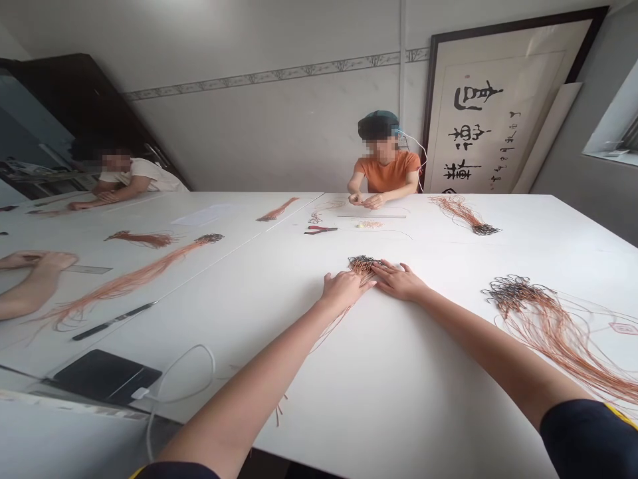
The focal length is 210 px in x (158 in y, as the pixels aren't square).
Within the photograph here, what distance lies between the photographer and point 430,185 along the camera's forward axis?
179.3 centimetres

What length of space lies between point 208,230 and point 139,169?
134.0 centimetres

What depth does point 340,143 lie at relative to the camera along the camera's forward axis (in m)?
1.891

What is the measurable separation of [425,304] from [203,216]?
119.8cm

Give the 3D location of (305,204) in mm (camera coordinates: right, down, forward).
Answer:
(-57, -245, 1161)

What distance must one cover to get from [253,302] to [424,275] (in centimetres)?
41.7

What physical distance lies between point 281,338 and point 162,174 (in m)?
2.197

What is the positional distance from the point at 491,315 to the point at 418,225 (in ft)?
1.600

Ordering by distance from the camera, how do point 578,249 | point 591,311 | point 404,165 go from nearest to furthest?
point 591,311 → point 578,249 → point 404,165

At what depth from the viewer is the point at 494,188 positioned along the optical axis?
1.535m

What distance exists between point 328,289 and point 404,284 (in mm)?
166

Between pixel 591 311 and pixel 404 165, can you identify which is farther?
pixel 404 165

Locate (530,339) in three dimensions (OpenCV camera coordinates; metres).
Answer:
(0.374, 0.240, 0.294)

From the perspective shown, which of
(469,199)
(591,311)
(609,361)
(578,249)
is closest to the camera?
(609,361)

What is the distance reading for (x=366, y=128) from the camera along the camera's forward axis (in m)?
0.897

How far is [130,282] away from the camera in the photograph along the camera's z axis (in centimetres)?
77.4

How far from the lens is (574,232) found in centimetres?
50.4

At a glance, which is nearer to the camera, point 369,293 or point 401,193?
point 369,293

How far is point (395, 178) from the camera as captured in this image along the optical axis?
1086 millimetres

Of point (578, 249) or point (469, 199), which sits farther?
point (469, 199)

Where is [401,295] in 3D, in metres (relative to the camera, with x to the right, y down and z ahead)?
(0.180, 0.162, 0.428)

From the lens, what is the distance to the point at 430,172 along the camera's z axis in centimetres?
170.6

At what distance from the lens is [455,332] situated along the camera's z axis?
0.312m
